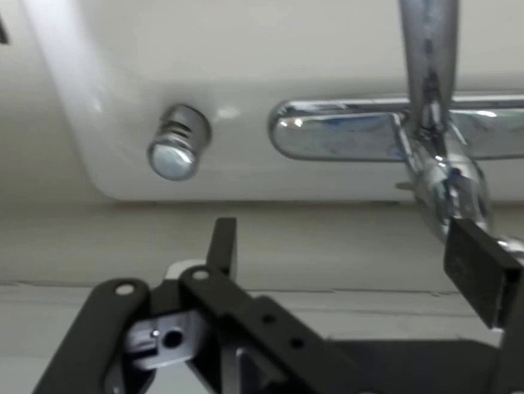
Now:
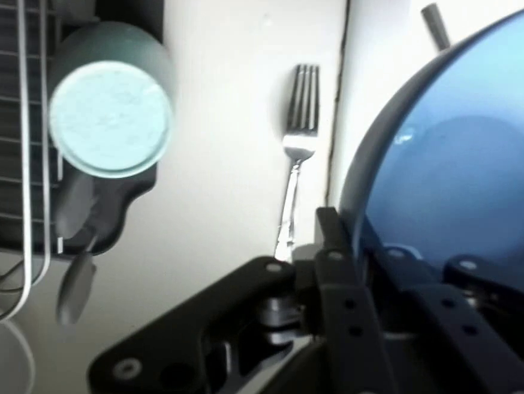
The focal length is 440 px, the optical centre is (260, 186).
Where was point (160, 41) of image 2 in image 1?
out of view
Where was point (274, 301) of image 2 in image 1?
on the gripper
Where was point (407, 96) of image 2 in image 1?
moved
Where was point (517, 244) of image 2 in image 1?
out of view
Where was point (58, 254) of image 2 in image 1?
out of view
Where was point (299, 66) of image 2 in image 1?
out of view
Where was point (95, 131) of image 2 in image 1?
out of view
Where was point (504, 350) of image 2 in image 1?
on the gripper
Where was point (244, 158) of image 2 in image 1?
out of view
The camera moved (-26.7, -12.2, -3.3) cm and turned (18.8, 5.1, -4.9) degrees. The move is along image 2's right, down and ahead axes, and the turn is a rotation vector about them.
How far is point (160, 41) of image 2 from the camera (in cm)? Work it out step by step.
In image 1: out of view, so can't triangulate
Depth ≈ 33.1 cm
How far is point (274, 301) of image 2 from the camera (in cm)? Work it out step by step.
In image 1: it moves with the camera, so can't triangulate
Depth ≈ 11.6 cm
